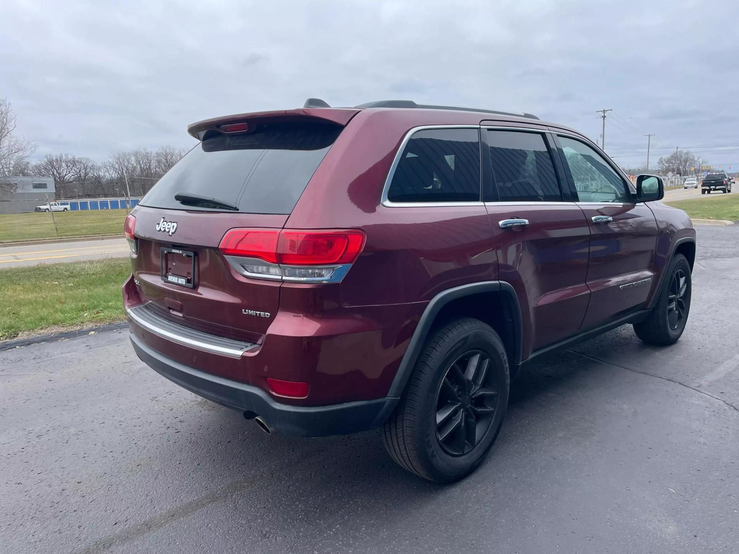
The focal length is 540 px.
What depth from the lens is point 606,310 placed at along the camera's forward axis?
3.96 metres

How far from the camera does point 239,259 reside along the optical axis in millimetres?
2332

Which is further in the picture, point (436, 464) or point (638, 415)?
point (638, 415)

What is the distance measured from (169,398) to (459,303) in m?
2.37

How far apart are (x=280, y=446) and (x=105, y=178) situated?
3339 inches

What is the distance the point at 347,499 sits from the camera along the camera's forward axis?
8.98 ft

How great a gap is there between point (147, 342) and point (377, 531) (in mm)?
1565

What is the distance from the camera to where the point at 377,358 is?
2.36 metres

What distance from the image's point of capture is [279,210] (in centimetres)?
232

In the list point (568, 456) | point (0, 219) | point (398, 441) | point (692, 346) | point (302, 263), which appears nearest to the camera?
point (302, 263)

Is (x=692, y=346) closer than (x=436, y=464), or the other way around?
(x=436, y=464)

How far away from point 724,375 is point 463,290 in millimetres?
2945

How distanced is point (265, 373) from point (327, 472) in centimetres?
98

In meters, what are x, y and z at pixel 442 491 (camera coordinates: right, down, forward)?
(0.38, 1.12, 2.80)

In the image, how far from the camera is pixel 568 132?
3.87 metres

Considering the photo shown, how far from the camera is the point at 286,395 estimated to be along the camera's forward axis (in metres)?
2.29

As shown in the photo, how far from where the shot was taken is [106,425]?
3.54 meters

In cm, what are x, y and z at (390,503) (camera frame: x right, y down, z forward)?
(11, 114, 270)

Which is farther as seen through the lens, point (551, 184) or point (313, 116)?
point (551, 184)

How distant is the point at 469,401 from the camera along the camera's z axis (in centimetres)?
286

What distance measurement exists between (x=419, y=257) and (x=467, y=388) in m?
0.83

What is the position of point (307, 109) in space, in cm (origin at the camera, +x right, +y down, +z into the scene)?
(-29, -78, 251)

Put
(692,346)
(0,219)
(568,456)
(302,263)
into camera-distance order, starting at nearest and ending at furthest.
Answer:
(302,263) → (568,456) → (692,346) → (0,219)
